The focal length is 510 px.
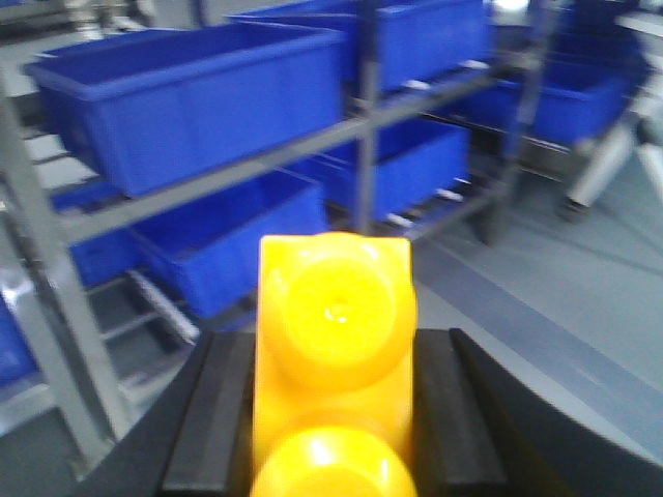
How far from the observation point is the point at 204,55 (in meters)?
1.128

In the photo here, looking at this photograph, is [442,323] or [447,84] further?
[442,323]

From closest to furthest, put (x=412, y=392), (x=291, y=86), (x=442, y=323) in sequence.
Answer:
1. (x=412, y=392)
2. (x=291, y=86)
3. (x=442, y=323)

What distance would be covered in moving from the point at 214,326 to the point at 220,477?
1100 mm

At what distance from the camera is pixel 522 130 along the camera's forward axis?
162.0cm

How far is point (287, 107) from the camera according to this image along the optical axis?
923 millimetres

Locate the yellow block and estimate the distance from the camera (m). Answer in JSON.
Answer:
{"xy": [334, 300], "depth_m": 0.090}

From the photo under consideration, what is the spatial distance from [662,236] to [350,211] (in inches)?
49.48

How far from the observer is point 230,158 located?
0.879 m

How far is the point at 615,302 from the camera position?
162.0 cm

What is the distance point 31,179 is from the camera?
2.278 ft

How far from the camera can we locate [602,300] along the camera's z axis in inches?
63.90

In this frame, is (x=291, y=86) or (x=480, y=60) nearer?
(x=291, y=86)

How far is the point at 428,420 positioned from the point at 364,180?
1.100 metres

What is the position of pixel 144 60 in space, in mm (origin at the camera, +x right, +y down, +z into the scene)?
(-375, -345, 1039)

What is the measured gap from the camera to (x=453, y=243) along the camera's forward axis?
72.63 inches

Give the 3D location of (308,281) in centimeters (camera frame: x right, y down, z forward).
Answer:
(-0.4, 0.9, 9.1)

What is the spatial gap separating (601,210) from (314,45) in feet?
5.202
